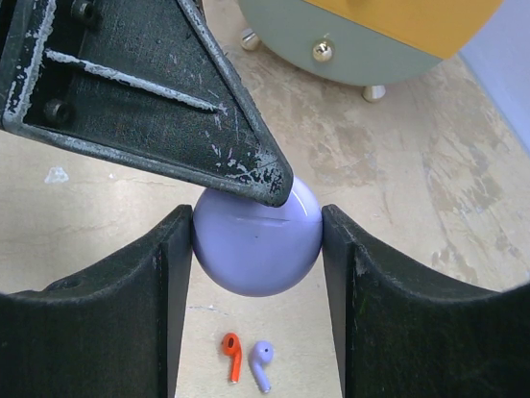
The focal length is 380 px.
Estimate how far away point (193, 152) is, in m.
0.118
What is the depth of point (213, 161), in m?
0.118
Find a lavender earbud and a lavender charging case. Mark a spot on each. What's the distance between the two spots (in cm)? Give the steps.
Lavender earbud: pixel (261, 354), depth ~ 26.8 cm
Lavender charging case: pixel (257, 249), depth ~ 13.2 cm
Difference in the image plane ~ 10.3 cm
Depth difference = 26.8 - 13.2 = 13.6 cm
Total distance = sqrt(difference in the image plane**2 + depth difference**2) = sqrt(10.3**2 + 13.6**2) = 17.1 cm
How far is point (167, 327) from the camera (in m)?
0.103
